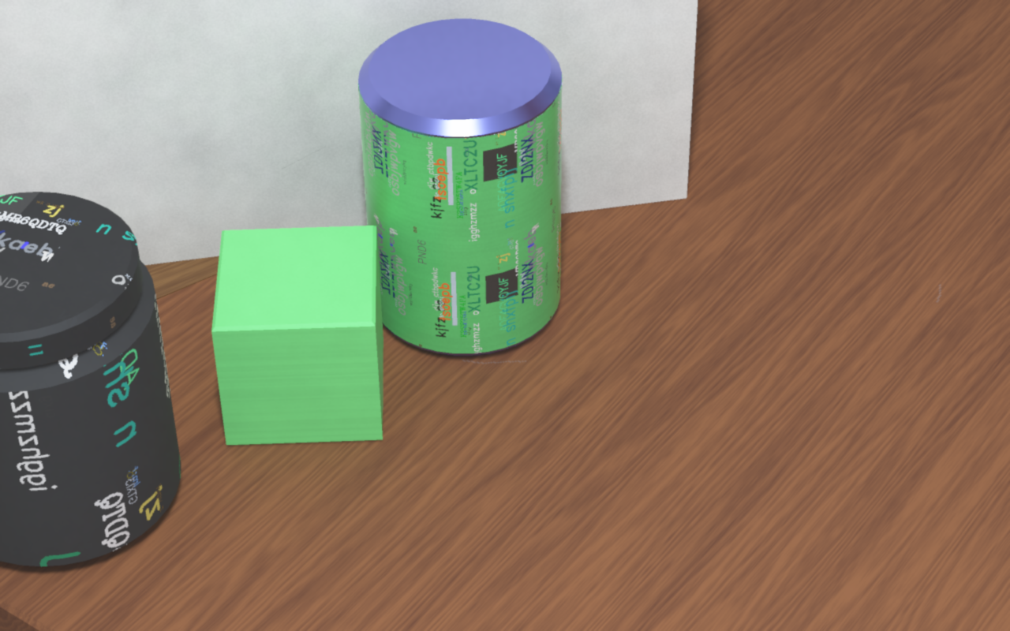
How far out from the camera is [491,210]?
773mm

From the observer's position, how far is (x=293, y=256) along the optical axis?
77.8 cm

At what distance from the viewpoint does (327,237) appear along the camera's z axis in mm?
787

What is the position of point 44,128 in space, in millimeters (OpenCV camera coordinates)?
(-175, -71, 815)

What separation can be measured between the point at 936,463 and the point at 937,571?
0.053m

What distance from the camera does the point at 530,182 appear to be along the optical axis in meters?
0.775

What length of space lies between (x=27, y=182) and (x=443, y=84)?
0.580ft

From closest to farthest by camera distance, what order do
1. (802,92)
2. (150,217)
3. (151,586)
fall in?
1. (151,586)
2. (150,217)
3. (802,92)

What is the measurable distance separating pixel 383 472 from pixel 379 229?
0.302 ft

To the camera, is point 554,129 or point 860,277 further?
point 860,277

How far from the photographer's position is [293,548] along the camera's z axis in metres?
0.745

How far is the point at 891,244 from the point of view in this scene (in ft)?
2.860

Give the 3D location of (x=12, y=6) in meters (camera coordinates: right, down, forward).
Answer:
(-0.179, -0.112, 0.780)

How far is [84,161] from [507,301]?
0.570 ft

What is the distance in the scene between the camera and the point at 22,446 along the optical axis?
69.6cm

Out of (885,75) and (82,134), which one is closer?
(82,134)

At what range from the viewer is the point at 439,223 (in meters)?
0.776
